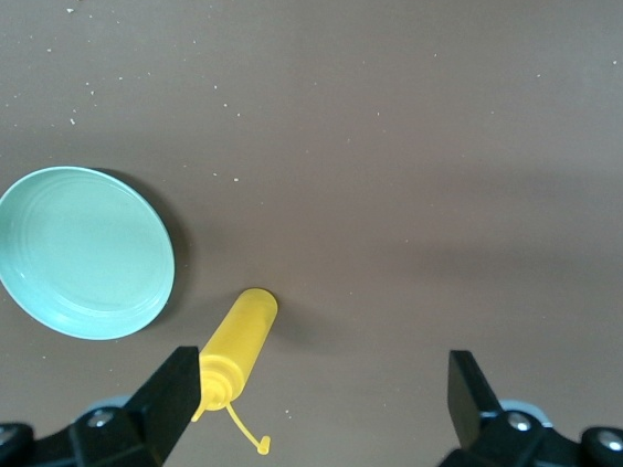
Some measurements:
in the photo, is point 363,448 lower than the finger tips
yep
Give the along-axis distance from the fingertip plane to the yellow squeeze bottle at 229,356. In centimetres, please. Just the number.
19.2
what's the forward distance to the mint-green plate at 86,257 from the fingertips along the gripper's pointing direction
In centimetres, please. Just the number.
31.3
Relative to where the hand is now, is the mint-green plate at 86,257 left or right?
left
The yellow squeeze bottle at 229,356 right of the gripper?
nope
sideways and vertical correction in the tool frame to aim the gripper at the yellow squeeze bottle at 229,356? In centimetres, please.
left by 9.6 / down by 9.3
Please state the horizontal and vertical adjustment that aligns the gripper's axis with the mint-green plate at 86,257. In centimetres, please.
left by 28.9 / down by 3.7
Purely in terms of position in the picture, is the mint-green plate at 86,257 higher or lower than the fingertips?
higher
